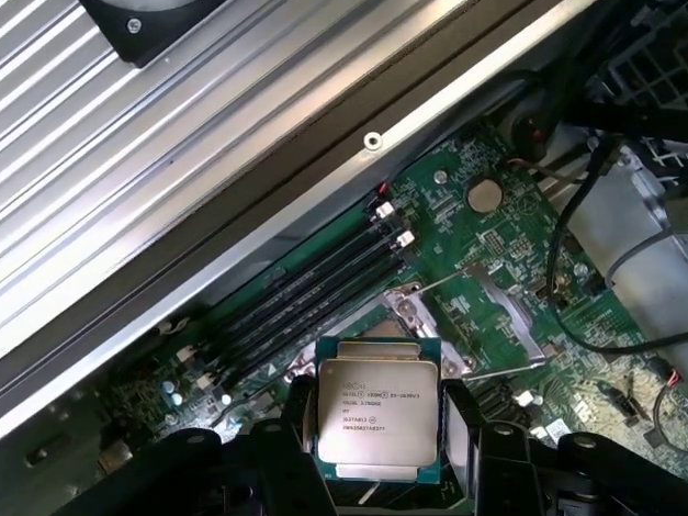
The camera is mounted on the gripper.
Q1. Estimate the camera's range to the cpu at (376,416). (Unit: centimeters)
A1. around 14.3 cm

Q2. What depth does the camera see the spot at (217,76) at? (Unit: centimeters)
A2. around 29.9 cm

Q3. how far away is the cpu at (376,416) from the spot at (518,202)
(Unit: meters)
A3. around 0.176 m

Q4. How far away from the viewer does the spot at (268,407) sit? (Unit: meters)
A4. around 0.271 m

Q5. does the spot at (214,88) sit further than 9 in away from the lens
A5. yes

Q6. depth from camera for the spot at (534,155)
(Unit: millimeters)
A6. around 229 mm

